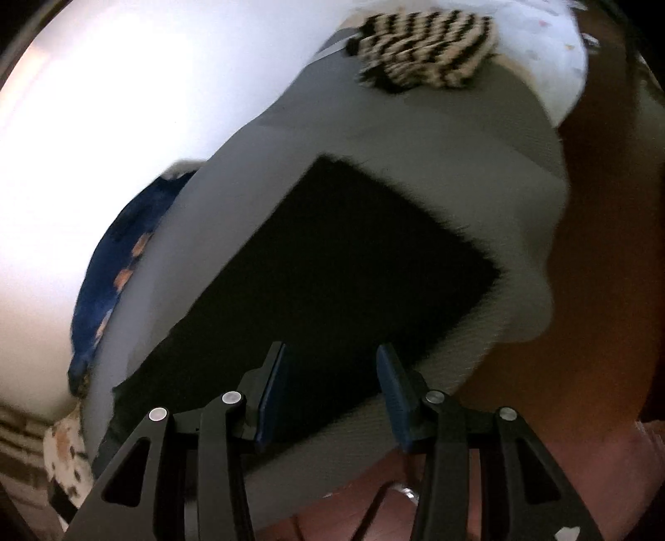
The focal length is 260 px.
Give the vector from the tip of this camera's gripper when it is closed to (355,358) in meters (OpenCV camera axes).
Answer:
(0.016, 0.016, 0.042)

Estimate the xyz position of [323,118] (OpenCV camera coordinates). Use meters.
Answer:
(-0.012, -0.268, 0.361)

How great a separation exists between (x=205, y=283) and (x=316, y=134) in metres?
0.26

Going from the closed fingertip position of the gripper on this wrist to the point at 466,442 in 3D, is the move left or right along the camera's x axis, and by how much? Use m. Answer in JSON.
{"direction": "right", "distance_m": 0.036}

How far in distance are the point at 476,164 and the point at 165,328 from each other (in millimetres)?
450

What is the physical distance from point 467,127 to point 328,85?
33.8 centimetres

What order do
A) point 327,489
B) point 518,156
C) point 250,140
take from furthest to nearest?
point 250,140 > point 518,156 > point 327,489

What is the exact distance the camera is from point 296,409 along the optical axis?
175 mm

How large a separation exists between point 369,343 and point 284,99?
22.66 inches

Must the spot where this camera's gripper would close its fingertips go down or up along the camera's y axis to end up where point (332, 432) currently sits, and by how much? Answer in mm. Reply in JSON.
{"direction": "down", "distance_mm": 68}

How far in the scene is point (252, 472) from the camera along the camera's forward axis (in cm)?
16.7

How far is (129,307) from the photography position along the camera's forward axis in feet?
1.41

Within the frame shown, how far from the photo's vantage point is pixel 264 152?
36.6 centimetres

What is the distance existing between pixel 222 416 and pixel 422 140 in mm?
314

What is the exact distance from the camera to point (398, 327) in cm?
16.6

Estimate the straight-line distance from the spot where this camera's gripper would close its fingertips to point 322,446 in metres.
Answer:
0.09

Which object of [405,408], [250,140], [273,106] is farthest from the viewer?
[273,106]

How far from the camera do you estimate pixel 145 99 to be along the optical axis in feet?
1.15

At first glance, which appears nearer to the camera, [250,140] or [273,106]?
[250,140]

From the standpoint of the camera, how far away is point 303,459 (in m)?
0.16

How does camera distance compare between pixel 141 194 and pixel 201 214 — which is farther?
pixel 141 194

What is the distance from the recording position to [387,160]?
24.6 cm

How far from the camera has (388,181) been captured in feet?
0.72

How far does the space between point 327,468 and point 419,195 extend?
0.23m

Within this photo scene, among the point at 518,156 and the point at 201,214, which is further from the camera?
the point at 201,214

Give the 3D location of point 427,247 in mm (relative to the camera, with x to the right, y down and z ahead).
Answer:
(71, -25, 177)

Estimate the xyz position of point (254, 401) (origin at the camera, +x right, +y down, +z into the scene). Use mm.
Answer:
(-25, 39, 75)
